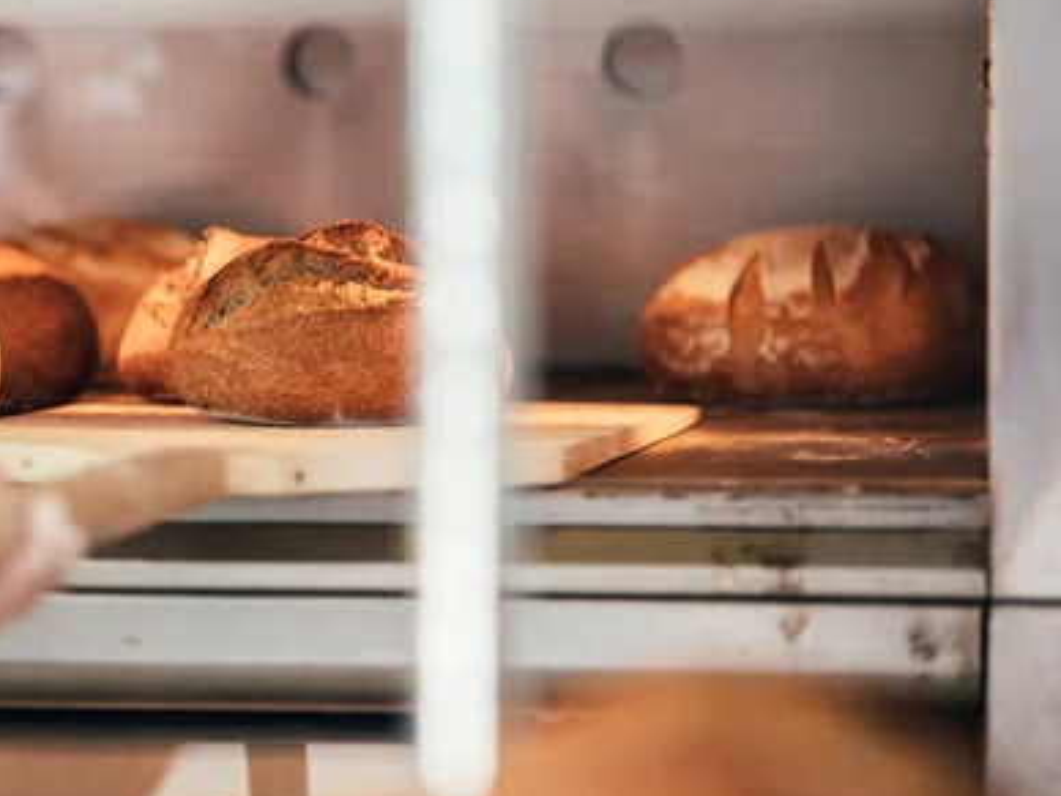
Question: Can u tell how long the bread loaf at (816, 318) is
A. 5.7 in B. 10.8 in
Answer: B

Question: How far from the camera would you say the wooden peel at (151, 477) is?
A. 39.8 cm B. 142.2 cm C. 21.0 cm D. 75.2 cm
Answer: B

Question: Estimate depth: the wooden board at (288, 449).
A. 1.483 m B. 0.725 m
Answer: A

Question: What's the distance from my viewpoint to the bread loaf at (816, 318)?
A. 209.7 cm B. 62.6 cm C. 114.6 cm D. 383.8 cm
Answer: A

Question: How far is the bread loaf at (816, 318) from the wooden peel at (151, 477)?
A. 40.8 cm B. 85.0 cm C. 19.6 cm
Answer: B

